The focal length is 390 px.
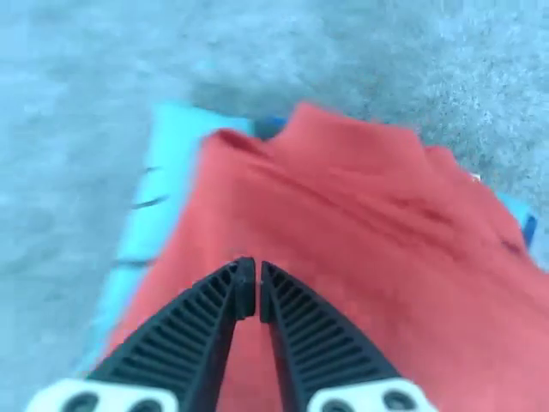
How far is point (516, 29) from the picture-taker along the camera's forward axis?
0.743ft

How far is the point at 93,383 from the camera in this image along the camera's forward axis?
2.94 inches

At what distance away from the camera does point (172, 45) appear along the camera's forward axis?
0.19 metres

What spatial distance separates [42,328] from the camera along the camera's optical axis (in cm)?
17.9

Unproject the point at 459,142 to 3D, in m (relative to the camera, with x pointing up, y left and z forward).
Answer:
(0.036, -0.100, 0.219)

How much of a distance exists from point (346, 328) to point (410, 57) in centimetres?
17.2

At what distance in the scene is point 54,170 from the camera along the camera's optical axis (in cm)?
18.2

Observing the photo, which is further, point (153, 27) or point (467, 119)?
point (467, 119)

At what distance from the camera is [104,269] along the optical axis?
184 mm

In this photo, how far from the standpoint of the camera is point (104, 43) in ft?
0.61

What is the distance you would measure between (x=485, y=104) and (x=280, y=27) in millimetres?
124

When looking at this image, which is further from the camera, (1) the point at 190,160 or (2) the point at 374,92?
(2) the point at 374,92

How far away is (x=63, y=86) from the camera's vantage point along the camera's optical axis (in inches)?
7.23

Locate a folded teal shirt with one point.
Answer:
(159, 215)

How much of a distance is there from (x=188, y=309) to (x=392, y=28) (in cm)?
18.7

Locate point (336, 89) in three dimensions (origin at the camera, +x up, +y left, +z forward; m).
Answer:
(0.063, -0.029, 0.207)

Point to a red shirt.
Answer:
(369, 241)

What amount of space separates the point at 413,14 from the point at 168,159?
0.526 feet

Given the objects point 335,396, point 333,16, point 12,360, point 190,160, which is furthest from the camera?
point 333,16
